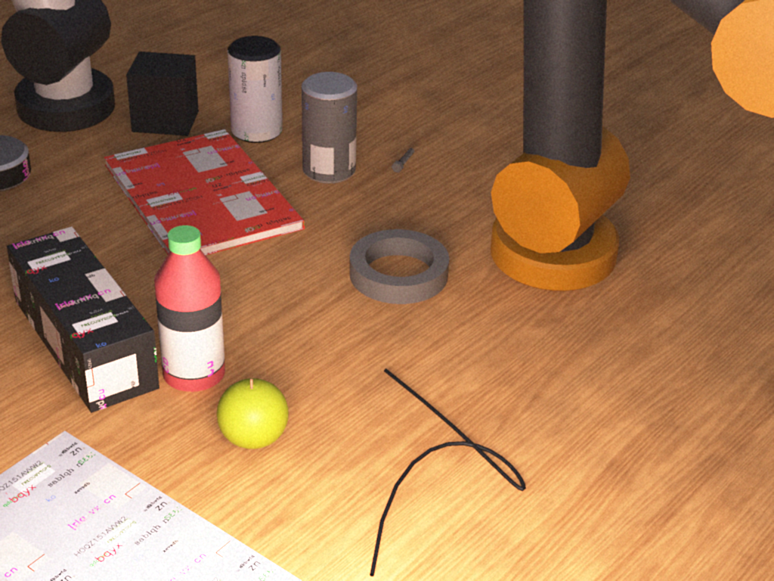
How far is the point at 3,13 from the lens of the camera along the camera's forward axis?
203.8 centimetres

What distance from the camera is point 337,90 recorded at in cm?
161.1

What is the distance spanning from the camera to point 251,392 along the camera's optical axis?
125.9 cm

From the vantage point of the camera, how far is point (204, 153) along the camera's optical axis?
170.1 centimetres

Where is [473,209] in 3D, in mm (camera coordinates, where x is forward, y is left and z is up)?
(1636, -104, 97)

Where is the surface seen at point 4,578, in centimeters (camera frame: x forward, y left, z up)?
(115.0, 32.1, -24.2)

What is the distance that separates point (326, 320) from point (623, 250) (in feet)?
1.20

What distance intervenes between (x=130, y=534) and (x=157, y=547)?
0.03 metres

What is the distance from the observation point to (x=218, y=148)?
1711 millimetres

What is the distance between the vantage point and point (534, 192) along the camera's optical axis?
4.771 ft

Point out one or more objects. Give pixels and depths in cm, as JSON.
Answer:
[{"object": "bolt", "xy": [402, 161], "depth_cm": 170.3}, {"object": "bottle", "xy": [189, 314], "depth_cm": 129.6}]

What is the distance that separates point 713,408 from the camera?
53.24 inches

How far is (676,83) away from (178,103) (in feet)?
2.28

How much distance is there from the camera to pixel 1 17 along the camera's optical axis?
2027 millimetres

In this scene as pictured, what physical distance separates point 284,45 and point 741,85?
905 mm

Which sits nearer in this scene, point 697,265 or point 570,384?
point 570,384

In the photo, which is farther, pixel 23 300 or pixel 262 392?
pixel 23 300
